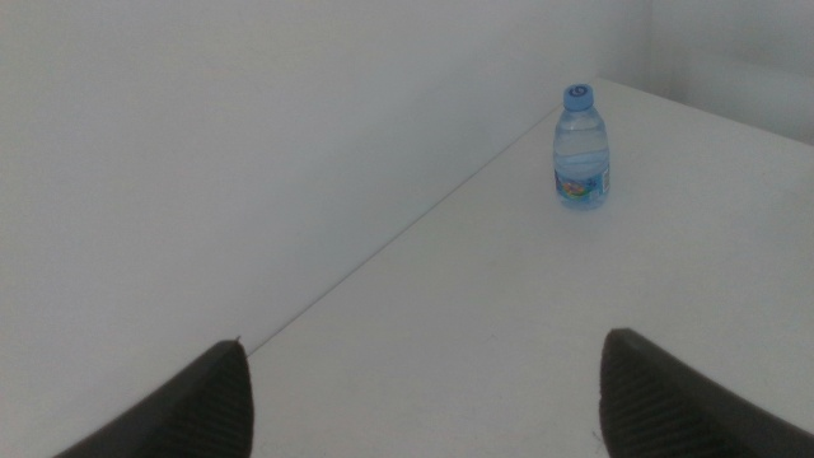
The physical width of the bottle near 580,138 comes out to 61 mm.
From the viewpoint of this photo, the bottle near 580,138 is 653 mm away.
